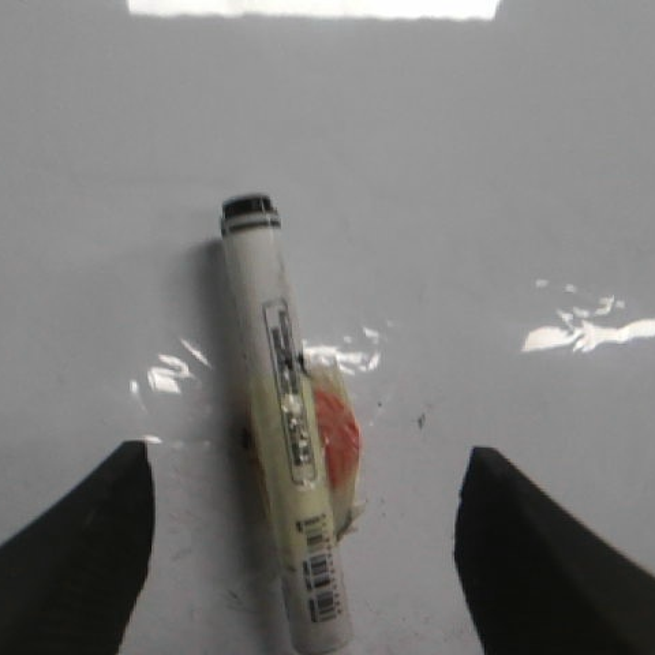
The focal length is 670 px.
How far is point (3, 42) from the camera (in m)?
0.177
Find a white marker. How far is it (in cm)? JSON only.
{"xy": [279, 385], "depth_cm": 16.6}
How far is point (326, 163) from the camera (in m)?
0.198
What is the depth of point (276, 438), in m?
0.167
